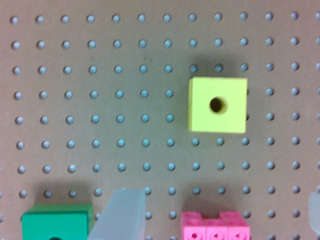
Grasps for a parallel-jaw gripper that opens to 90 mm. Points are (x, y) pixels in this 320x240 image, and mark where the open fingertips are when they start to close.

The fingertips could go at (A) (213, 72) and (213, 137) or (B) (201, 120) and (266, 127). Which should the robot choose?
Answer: A

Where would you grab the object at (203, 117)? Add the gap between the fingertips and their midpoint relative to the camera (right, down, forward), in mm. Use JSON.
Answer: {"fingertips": [[178, 105], [249, 106]], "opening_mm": 70, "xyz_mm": [53, -14, 302]}

